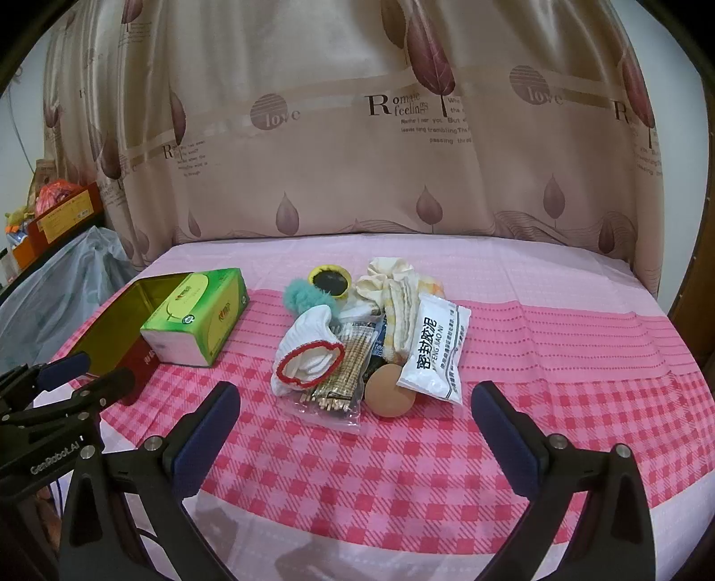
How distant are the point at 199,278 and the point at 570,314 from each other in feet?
1.705

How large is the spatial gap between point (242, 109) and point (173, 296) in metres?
0.374

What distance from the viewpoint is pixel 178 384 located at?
26.4 cm

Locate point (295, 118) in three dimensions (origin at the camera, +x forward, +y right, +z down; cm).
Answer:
(40.5, -11.0, -32.7)

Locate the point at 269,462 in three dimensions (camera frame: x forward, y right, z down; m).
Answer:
(0.196, -0.075, 0.137)

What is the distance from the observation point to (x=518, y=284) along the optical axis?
14.46 inches

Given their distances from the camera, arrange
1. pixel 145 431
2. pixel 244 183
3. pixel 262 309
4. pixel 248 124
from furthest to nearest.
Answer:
1. pixel 244 183
2. pixel 248 124
3. pixel 262 309
4. pixel 145 431

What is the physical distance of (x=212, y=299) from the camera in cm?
29.0

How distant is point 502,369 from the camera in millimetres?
252

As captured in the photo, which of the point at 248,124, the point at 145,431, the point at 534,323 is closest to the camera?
the point at 145,431

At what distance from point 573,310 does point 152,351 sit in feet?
1.869

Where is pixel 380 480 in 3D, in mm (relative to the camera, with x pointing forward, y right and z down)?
(179, 18, 139)

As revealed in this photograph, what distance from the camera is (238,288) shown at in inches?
13.40

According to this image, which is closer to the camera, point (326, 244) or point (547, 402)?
point (547, 402)

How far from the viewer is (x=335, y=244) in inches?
20.47

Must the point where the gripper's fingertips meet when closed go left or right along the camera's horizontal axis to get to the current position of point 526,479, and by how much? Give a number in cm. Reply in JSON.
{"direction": "right", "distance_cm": 4.7}

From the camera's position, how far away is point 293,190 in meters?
0.494

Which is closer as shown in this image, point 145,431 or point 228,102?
point 145,431

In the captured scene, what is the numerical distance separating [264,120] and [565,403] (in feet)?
2.028

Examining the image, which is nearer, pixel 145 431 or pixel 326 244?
pixel 145 431

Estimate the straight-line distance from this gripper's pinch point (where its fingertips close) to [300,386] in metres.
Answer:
0.106

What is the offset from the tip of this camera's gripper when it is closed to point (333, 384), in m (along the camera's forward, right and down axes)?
(0.095, -0.021, 0.034)

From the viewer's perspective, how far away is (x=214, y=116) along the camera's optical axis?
40.9 cm

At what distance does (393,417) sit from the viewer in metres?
0.215

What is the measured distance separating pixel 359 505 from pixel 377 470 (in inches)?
1.32

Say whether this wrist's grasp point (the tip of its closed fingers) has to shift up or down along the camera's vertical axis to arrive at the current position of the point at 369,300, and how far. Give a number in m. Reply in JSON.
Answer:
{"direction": "up", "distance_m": 0.037}

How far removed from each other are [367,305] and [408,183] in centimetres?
26.1
